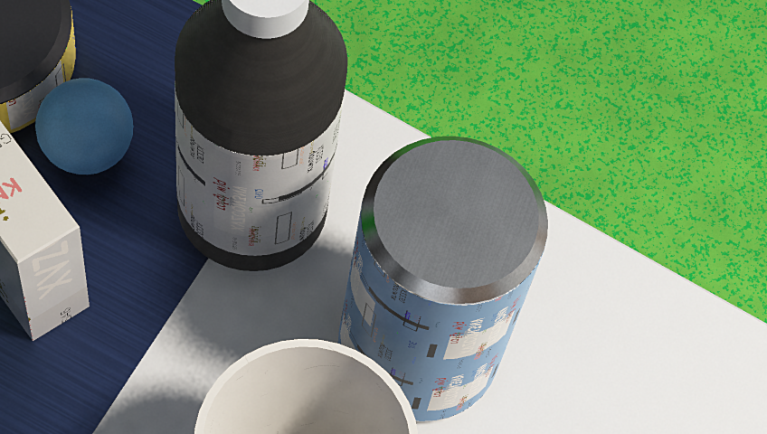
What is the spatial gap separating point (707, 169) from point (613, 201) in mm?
99

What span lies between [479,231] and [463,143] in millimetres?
35

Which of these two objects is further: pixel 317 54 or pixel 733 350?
pixel 733 350

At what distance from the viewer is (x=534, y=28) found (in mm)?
1748

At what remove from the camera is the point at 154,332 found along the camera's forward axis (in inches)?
28.82

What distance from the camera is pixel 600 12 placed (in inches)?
69.45

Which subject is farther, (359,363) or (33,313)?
(33,313)

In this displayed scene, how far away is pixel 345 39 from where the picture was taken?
1.723 metres

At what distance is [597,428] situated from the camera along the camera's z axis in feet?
2.400

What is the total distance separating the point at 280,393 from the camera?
2.209ft

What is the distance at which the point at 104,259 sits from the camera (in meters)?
0.745

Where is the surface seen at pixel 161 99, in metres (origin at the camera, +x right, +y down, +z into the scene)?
(-0.096, -0.050, 0.781)

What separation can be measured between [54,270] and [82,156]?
0.066 meters

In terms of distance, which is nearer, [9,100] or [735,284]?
[9,100]

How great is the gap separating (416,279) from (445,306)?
1.4 centimetres

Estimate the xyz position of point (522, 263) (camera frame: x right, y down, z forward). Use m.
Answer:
(0.048, 0.016, 0.626)

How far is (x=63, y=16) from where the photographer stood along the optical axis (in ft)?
2.480

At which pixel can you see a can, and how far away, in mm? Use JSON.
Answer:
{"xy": [442, 268], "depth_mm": 622}
